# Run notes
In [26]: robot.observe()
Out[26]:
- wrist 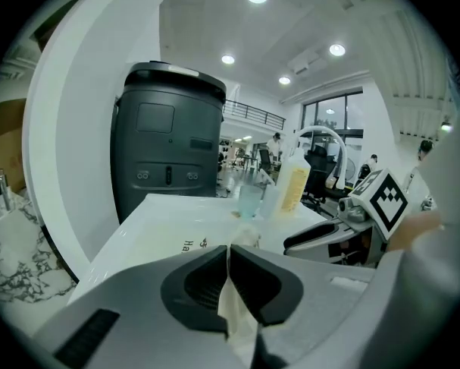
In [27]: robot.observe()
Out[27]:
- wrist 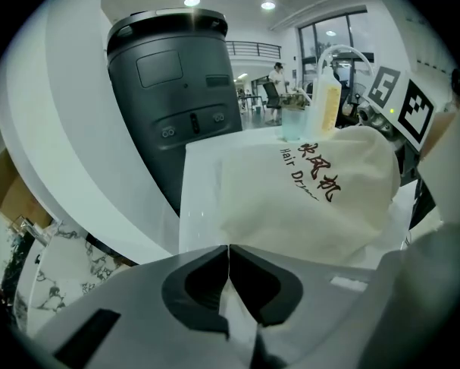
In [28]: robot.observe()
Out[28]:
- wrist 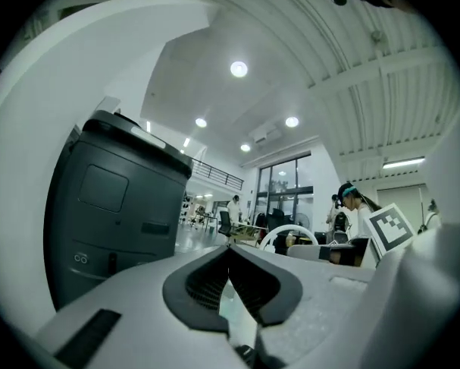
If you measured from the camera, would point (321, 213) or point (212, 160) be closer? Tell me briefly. Point (321, 213) is closest.
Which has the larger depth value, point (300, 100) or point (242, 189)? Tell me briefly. Point (242, 189) lies farther out.
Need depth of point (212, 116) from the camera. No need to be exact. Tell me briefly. I'd estimate 4.6m.
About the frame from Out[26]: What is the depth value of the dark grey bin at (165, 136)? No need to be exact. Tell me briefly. Roughly 0.4m from the viewpoint.
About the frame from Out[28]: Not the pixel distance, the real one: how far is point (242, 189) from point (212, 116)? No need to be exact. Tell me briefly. About 4.5m apart.
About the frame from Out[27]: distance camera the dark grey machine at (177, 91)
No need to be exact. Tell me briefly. Somewhere near 0.3m.
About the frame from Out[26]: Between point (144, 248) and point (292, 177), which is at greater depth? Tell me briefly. The farther one is point (292, 177).
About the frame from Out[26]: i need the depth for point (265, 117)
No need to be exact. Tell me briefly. 5.4m or so.
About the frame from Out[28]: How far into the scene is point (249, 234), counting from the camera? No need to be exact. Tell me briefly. It's about 2.8m away.
